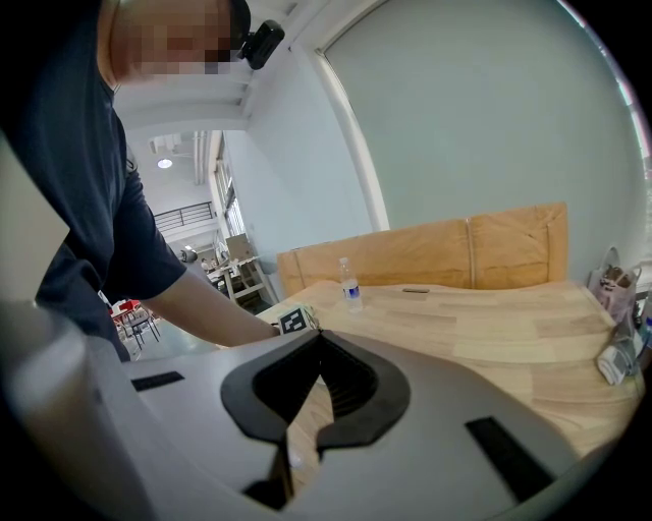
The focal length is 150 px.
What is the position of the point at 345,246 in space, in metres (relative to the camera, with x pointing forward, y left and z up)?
(0.931, -0.123, 0.066)

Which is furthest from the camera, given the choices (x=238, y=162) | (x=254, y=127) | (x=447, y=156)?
(x=238, y=162)

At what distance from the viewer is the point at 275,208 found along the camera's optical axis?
156.1cm

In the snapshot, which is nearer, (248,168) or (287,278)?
(287,278)

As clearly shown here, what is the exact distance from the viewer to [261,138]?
1.391m

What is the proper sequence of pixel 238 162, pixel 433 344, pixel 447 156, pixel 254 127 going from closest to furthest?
1. pixel 433 344
2. pixel 447 156
3. pixel 254 127
4. pixel 238 162

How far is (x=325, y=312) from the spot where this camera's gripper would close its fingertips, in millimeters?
611

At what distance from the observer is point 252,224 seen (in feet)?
7.361

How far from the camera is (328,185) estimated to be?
95.5 cm

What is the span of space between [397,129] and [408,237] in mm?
643

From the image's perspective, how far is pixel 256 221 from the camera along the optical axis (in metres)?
2.085

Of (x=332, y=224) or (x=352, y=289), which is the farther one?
(x=332, y=224)

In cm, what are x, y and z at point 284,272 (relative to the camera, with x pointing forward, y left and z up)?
(164.1, 44.5, -16.0)

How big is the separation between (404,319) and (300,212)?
3.636 feet

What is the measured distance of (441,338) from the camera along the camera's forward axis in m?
0.334

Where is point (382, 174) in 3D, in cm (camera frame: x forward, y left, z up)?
(85.6, -35.2, 51.4)

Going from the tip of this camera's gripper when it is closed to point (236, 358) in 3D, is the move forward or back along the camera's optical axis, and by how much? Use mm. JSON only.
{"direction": "back", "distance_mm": 42}

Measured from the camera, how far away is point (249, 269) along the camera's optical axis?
2529 millimetres

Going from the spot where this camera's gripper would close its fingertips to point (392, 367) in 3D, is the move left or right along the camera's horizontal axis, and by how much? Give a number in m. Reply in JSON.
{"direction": "right", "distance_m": 0.038}

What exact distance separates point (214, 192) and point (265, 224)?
4.720 m

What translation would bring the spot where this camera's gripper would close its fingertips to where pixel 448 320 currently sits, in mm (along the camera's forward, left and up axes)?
(278, -388, -141)

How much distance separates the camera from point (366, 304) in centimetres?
64.7

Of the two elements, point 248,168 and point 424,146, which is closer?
point 424,146

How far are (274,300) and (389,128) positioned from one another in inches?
74.96

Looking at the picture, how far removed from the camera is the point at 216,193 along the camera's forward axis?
15.483ft

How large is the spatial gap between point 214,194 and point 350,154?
596.4cm

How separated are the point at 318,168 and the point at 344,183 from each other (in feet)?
0.866
